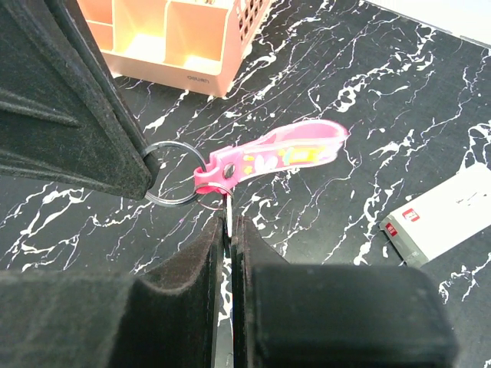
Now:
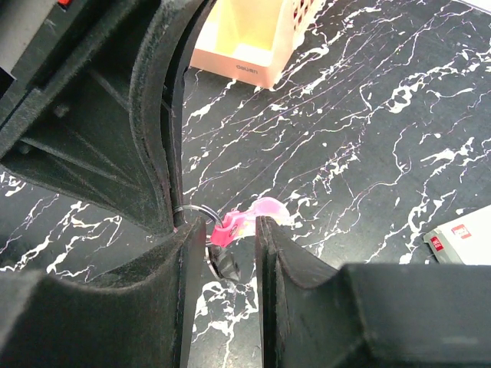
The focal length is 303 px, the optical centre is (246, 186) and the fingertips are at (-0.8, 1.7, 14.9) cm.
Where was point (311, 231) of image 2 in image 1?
[274, 231]
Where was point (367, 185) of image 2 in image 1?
[324, 181]
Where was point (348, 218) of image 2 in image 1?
[308, 215]
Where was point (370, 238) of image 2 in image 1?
[330, 231]
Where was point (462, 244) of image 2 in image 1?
[413, 226]
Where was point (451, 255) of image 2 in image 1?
[405, 239]
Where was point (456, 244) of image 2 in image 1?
[408, 228]
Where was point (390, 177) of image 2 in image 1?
[344, 172]
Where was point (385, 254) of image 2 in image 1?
[346, 246]
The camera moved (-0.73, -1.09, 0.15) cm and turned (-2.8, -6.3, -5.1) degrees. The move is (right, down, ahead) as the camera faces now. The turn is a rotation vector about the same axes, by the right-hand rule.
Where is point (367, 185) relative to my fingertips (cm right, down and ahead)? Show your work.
Match in image 1: (324, 181)
Lens distortion: small, but the point shifts too little to triangulate reliably
Estimated depth ~ 33.1 cm
Right of the camera ~ 13.4 cm
Down from the camera ~ -0.2 cm
From the fingertips = (right, down, depth) - fingertips = (13.4, -0.2, 33.1) - (-0.8, 1.7, 14.9) = (14.2, -1.9, 18.2) cm
Would the fingertips close on that exact spot? no
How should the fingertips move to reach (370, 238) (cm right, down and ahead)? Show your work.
Match in image 1: (330, 231)
Lens distortion: small, but the point shifts too little to triangulate reliably
Estimated depth ~ 30.9 cm
Right of the camera ~ 12.8 cm
Down from the camera ~ 5.3 cm
From the fingertips = (right, down, depth) - fingertips = (12.8, 5.3, 30.9) - (-0.8, 1.7, 14.9) = (13.6, 3.6, 16.0) cm
Would the fingertips close on that exact spot? no
